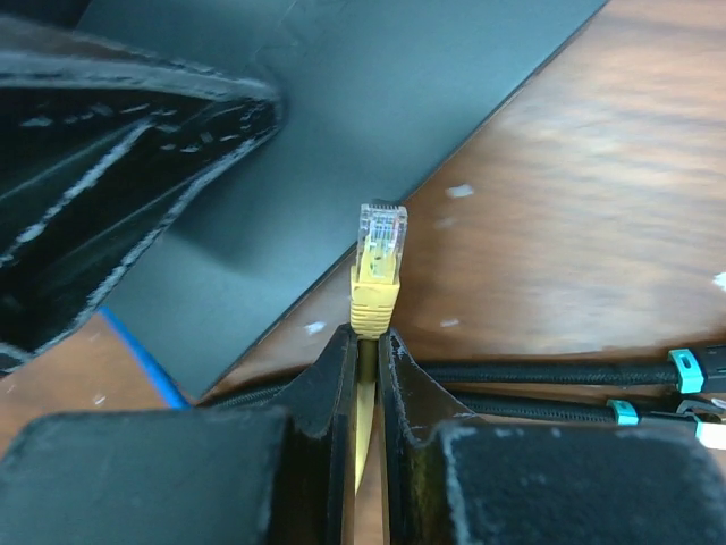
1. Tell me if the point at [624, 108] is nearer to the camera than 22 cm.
yes
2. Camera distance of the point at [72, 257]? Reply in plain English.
It's roughly 9.5 cm from the lens.
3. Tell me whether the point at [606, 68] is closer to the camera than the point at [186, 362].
yes
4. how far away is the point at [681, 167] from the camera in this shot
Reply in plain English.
Roughly 12.3 cm.
